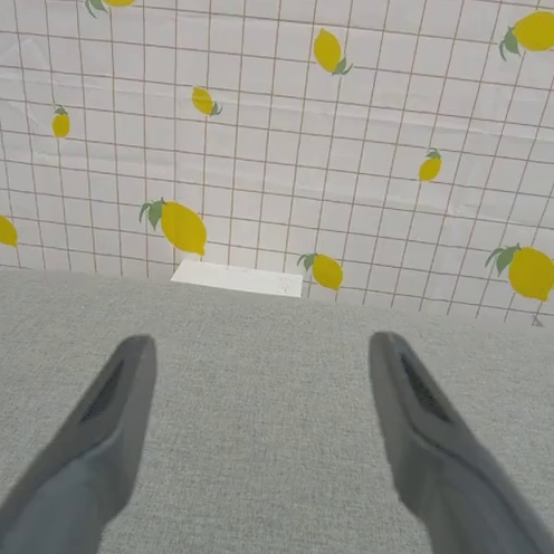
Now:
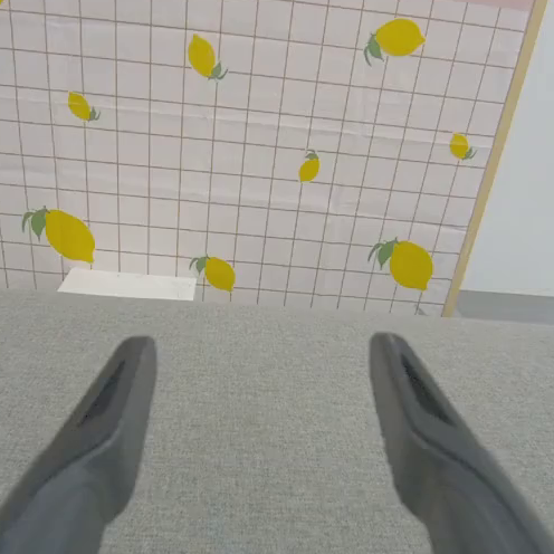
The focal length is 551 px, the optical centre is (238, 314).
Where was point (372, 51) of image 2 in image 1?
[508, 46]
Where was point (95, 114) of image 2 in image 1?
[217, 109]
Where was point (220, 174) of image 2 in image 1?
[336, 171]
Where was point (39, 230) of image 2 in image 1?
[155, 221]
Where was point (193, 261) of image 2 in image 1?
[302, 258]
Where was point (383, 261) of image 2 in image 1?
[502, 268]
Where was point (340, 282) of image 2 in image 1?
[453, 287]
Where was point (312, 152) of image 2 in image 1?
[434, 151]
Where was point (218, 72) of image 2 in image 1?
[343, 67]
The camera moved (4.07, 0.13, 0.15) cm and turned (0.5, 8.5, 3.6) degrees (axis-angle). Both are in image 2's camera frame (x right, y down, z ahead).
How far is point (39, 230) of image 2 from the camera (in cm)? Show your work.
Same point in image 1: (155, 221)
Lens distortion: small
Corrected for the turn = (155, 221) rotated by (-0.5, -8.5, -3.6) degrees = (63, 231)
Parallax in x = 63 − 39 = 24 px
Pixels from centre = 63 − 238 = -175 px
Depth = (focal length × move right − pixels from centre × move ahead) ÷ parallax = (551 × 4.07 − (-175) × 0.15) ÷ 24 = (2242.57 − (-26.25)) ÷ 24 = 2268.82 ÷ 24 = 94.5 cm
